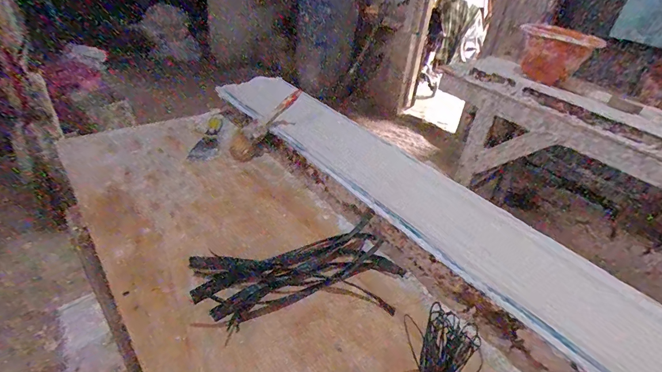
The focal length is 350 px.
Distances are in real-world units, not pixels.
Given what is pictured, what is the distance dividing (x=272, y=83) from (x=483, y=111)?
850 mm

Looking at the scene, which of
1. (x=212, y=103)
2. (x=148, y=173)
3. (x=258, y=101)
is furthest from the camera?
(x=258, y=101)

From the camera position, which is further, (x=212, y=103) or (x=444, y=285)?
(x=212, y=103)

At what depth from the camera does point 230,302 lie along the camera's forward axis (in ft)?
1.569

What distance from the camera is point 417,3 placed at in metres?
2.433

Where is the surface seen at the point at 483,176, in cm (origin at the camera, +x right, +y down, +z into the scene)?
(63.9, -4.0, 148.7)

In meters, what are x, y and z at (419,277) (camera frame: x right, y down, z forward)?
(0.139, 0.143, 0.554)

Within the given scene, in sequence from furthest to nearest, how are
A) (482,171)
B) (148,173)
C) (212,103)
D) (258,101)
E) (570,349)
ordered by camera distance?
(482,171) > (258,101) > (212,103) > (148,173) > (570,349)

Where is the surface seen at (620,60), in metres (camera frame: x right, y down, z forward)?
(1.248, -0.540, 1.530)

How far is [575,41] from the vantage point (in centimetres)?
115.3

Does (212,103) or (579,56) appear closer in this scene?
(212,103)

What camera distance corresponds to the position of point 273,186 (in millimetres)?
716

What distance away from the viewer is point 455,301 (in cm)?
51.9

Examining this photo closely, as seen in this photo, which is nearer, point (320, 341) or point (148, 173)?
point (320, 341)

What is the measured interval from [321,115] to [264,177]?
195mm

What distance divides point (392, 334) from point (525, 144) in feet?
3.681

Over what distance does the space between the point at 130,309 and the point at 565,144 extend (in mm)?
1328

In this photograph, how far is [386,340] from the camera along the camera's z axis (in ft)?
1.530

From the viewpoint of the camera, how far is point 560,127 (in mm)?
1206

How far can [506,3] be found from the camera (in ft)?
6.687

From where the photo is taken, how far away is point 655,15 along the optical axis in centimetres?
165.5

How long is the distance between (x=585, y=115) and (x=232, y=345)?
130.6 centimetres

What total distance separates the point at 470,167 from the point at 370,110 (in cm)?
148.2
